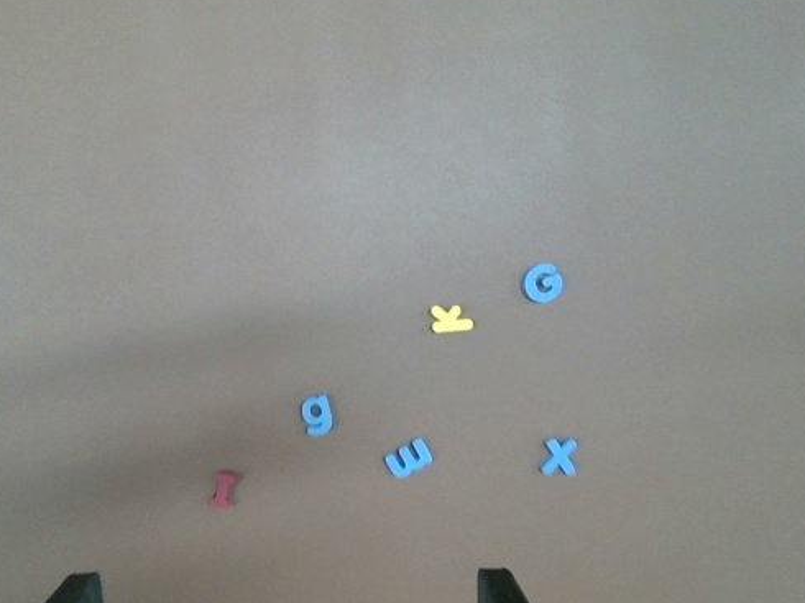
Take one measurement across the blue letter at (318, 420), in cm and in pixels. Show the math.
True size: about 3.4 cm
Opposite edges: (312, 396), (322, 434)
Apparent size = sqrt((322 - 312)^2 + (434 - 396)^2) = 39 px
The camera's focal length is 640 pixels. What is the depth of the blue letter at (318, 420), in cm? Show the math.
Distance = focal length * true size / apparent size = 640 * 3.4 / 39 = 55.8 cm
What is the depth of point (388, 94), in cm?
50.1
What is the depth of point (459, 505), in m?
0.555
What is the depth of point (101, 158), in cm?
50.6
